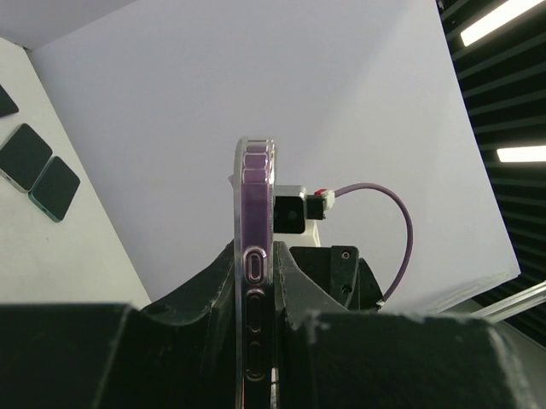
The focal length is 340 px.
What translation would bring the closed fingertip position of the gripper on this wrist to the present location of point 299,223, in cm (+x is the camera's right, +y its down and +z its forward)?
(3.1, -0.3, 16.3)

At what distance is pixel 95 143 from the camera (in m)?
0.794

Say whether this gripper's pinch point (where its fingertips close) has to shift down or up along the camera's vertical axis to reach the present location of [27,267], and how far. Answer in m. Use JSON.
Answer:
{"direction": "down", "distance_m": 0.069}

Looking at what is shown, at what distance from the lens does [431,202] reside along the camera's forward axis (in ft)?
2.908

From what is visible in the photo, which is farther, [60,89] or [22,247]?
[60,89]

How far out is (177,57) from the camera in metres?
0.787

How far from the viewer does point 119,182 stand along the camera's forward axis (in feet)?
2.649

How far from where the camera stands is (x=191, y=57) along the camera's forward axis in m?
0.789

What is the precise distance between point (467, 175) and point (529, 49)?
1.828 m

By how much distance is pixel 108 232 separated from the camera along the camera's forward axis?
74.1 cm

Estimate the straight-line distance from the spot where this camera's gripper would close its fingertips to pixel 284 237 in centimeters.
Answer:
17.0

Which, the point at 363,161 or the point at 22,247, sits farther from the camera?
the point at 363,161

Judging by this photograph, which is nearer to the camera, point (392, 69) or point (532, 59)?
point (392, 69)

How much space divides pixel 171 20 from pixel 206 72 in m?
0.140

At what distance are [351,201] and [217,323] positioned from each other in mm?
826

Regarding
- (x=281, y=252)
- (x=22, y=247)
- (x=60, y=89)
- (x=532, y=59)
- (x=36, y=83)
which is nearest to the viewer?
(x=281, y=252)

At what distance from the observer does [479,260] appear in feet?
3.017

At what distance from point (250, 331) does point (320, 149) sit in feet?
2.567

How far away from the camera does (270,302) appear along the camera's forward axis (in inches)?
3.67

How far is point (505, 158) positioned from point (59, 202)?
3.001m

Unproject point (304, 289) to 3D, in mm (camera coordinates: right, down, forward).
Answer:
(9, 22, 90)

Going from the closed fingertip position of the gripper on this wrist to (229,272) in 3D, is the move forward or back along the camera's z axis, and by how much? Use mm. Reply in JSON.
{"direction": "back", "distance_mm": 46}

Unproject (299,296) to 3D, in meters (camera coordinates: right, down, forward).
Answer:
(0.007, 0.022, 0.085)

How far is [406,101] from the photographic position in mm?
847

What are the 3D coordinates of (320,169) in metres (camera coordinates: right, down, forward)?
(0.124, -0.099, 0.849)

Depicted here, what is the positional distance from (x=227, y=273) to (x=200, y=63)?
2.614ft

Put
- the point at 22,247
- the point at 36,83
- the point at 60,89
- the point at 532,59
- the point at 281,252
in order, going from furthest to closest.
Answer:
the point at 532,59 > the point at 60,89 > the point at 36,83 > the point at 22,247 > the point at 281,252
